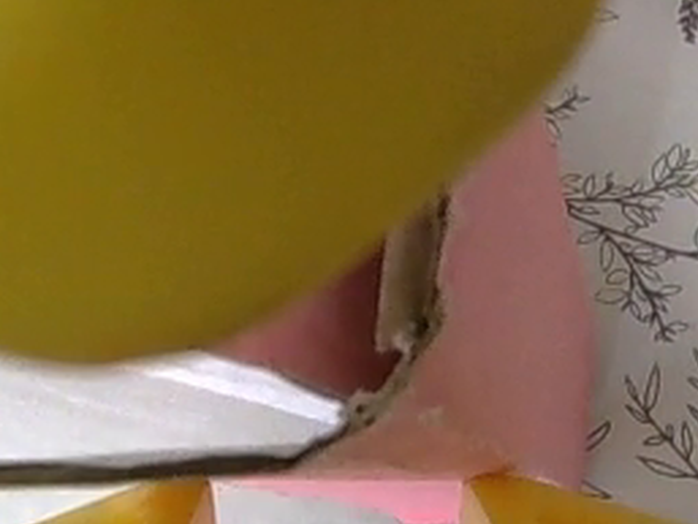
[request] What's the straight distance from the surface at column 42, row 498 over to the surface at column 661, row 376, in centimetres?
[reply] 10.8 centimetres
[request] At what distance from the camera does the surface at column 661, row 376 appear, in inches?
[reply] 6.9 inches
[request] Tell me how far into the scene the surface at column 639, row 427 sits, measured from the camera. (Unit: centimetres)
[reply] 17.3 centimetres
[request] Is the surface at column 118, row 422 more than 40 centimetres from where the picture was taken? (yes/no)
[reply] no
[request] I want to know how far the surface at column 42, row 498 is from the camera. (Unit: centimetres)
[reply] 19.2 centimetres
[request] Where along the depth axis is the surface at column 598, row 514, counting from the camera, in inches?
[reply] 3.3 inches
